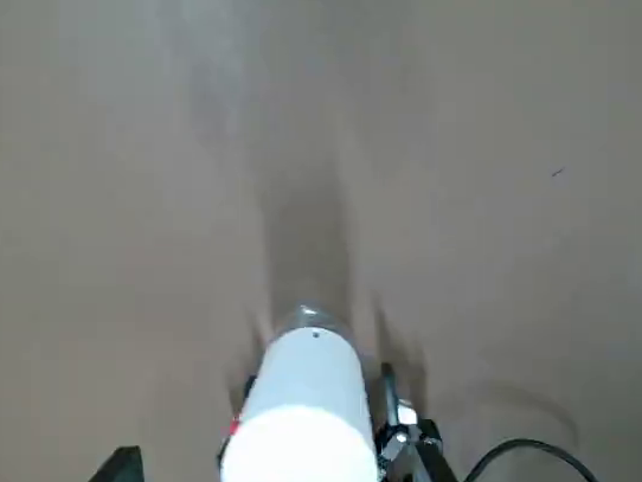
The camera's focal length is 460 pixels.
Query: how much distance between gripper fingers and the white lid located at (302,451)
Result: Around 1.0 centimetres
